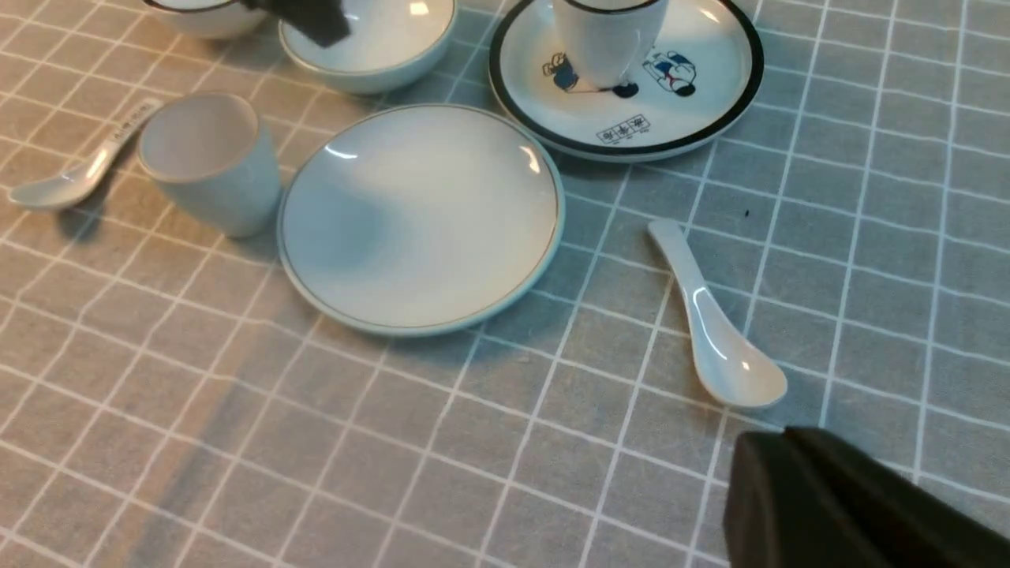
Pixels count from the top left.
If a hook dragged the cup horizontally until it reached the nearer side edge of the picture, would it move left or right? Left.
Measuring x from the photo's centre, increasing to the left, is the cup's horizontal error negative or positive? Positive.
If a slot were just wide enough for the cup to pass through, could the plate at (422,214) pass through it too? No.
